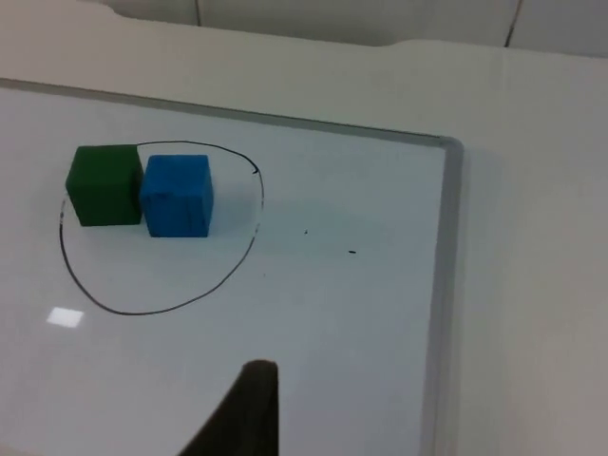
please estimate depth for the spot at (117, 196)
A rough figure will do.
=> 0.47 m
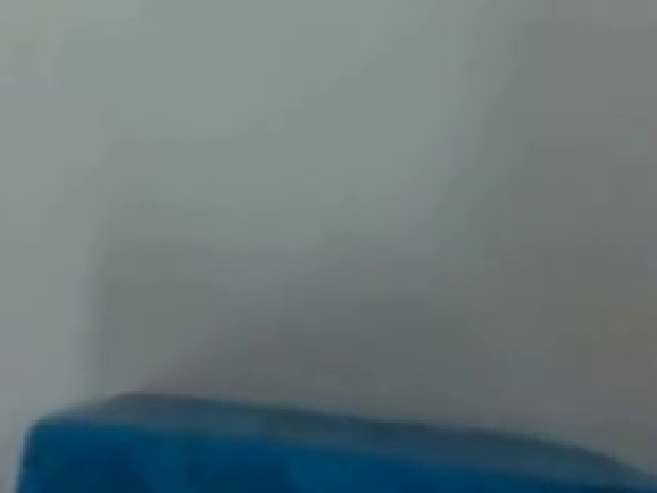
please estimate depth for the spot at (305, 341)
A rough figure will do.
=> 0.15 m
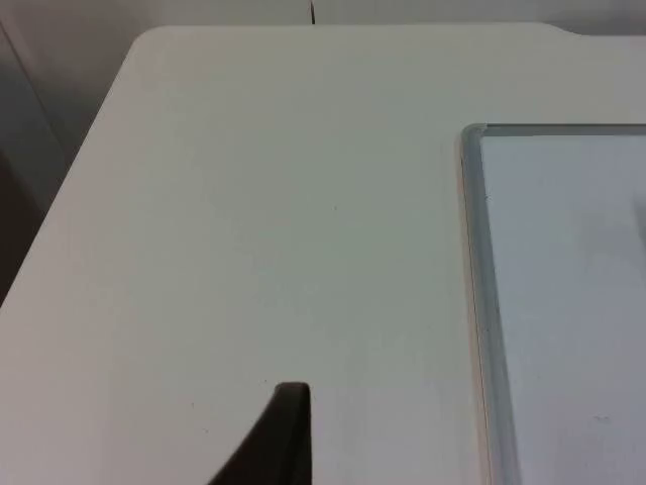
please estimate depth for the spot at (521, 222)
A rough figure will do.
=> 0.52 m
